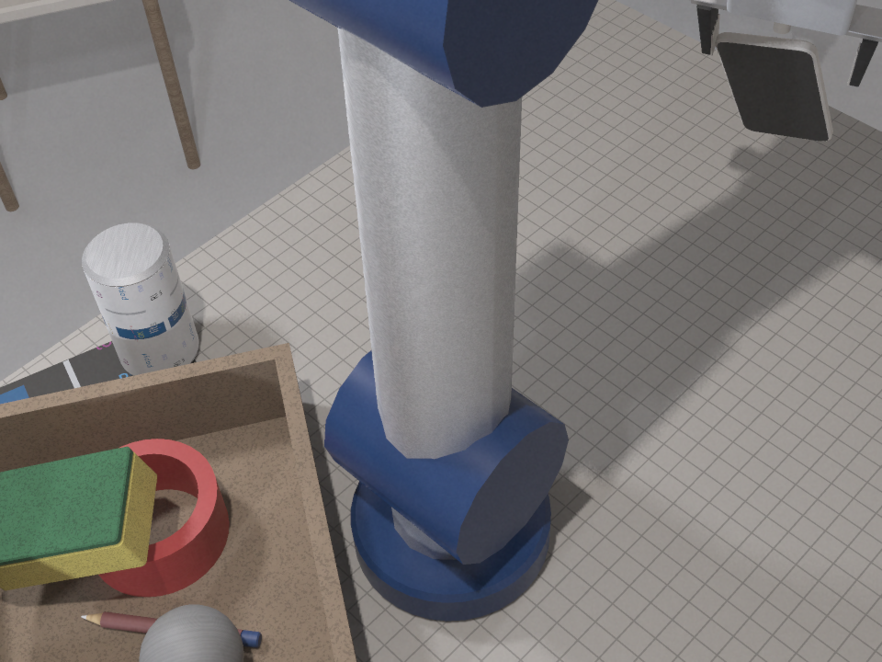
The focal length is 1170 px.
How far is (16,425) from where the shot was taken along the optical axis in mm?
854

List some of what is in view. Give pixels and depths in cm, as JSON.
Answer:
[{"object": "can", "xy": [141, 298], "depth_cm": 87.8}]

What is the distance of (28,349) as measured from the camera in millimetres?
2167

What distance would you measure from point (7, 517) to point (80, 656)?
0.109m

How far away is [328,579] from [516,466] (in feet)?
0.476

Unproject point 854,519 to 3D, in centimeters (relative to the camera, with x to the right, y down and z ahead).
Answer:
(30.0, 13.6, 84.8)

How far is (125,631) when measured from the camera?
811 millimetres

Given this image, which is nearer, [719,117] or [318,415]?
[318,415]

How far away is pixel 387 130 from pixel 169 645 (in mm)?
384

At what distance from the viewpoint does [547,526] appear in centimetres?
81.7

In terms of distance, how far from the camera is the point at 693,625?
2.626ft

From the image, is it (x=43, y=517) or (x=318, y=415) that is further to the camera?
(x=318, y=415)

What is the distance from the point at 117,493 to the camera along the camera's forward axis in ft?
2.504

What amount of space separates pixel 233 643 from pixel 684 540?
0.326 meters

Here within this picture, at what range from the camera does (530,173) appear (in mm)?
1098

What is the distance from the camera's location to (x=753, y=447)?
892mm

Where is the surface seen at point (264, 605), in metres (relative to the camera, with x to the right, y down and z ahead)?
(-0.124, 0.192, 0.820)

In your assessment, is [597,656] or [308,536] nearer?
[597,656]
